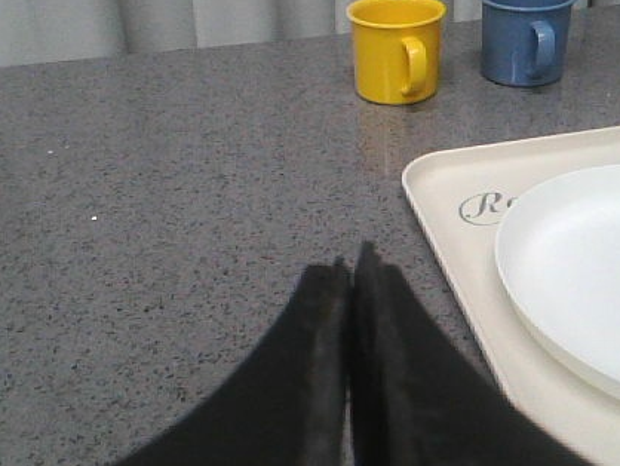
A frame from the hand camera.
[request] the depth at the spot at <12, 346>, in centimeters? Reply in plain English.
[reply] In camera coordinates, the spot at <12, 346> has a depth of 36.9 centimeters.
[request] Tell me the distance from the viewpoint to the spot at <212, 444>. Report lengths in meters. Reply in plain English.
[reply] In camera coordinates, the spot at <212, 444> has a depth of 0.071 meters.
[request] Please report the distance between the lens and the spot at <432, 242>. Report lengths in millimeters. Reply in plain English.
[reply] Seen from the camera, the spot at <432, 242> lies at a depth of 393 millimeters.
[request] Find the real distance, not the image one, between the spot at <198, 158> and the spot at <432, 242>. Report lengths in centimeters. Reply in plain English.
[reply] The vector from the spot at <198, 158> to the spot at <432, 242> has a length of 19.9 centimeters.
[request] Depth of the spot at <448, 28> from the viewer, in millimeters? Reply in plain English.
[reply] From the lens, the spot at <448, 28> is about 711 millimeters away.
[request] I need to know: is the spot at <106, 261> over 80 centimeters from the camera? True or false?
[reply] false
